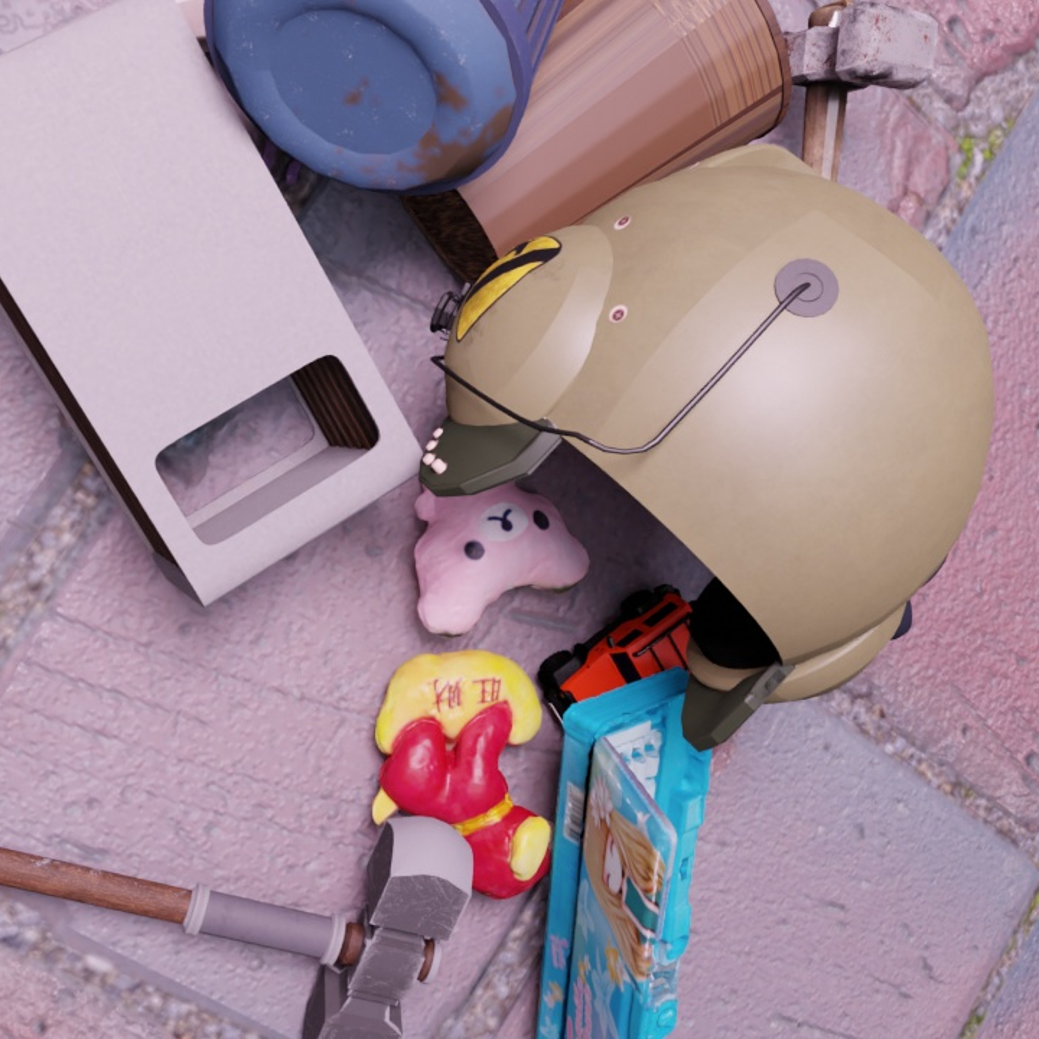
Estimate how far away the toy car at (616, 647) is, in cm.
73.0
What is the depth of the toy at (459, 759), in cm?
69.4
